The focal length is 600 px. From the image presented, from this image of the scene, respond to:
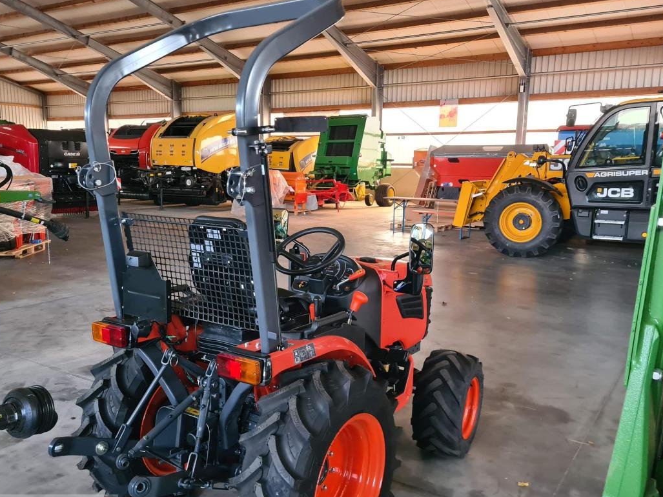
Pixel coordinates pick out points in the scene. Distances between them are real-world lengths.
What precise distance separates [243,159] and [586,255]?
8.70m

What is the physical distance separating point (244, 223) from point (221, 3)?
54.2ft

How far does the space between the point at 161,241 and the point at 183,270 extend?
0.59 feet

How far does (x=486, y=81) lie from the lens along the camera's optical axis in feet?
62.0

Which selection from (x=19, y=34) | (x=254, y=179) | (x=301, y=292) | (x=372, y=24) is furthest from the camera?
(x=19, y=34)

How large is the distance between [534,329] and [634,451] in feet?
14.2

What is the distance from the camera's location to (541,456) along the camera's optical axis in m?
3.19

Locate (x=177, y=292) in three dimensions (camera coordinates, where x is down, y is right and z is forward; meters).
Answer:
(0.18, -0.64, 2.48)

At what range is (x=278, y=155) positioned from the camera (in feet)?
55.7

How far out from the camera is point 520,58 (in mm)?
17177

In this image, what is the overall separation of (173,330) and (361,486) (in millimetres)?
1011

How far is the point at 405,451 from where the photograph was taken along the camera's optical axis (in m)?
3.22

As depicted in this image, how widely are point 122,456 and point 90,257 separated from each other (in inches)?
274

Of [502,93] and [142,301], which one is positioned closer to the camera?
[142,301]

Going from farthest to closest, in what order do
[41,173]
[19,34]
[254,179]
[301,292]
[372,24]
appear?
[19,34], [372,24], [41,173], [301,292], [254,179]

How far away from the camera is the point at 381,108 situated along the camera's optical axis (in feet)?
67.5

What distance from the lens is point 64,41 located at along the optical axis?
21219 millimetres

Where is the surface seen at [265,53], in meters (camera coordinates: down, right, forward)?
(-0.59, -0.20, 1.84)

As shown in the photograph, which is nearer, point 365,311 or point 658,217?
point 658,217

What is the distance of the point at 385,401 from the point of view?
237 cm

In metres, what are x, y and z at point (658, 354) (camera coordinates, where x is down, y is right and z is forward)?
(0.24, 0.73, 1.37)

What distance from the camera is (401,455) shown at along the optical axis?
3167 mm

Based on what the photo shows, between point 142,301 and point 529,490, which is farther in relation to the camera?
point 529,490
